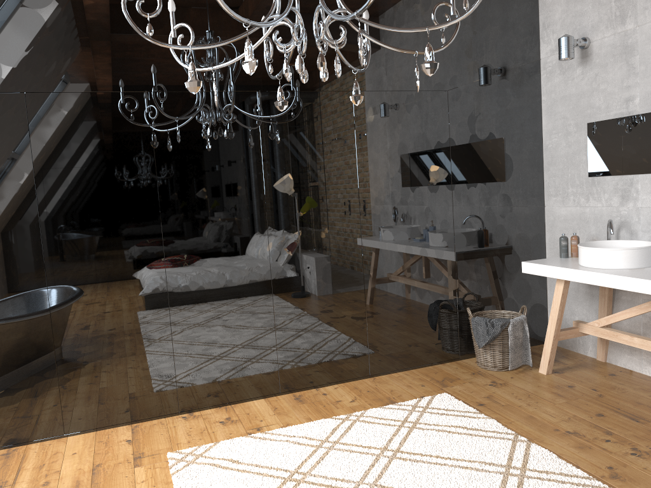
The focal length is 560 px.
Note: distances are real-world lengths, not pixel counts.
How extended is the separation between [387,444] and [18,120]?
268 centimetres

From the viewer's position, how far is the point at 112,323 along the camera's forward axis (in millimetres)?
3378

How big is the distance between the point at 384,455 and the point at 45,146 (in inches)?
98.4

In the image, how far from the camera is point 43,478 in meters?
2.84

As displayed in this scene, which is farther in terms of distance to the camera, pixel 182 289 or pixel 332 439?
pixel 182 289

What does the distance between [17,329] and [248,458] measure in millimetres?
1520

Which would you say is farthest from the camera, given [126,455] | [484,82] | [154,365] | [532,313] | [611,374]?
[532,313]

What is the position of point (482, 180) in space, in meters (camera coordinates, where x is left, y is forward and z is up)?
(-1.17, 4.22, 0.48)

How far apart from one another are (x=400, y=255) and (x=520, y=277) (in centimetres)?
107

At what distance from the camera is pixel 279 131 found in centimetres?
365

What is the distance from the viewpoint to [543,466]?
8.59 ft

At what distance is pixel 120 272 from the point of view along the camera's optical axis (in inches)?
133

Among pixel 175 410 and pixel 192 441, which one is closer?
pixel 192 441

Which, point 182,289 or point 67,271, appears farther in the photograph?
point 182,289

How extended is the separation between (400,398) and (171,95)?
92.6 inches

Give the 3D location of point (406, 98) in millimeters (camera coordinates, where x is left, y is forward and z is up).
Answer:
(-568, 3951, 1023)

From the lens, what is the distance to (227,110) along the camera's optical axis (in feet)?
11.6

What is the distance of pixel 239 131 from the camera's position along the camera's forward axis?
140 inches

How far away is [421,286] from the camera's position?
161 inches

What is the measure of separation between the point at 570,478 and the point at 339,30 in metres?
2.93

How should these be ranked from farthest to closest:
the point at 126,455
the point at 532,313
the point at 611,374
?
the point at 532,313, the point at 611,374, the point at 126,455

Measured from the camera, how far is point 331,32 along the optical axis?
3.73 metres

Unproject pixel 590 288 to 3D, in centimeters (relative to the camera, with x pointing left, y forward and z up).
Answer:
(-192, 407, -32)
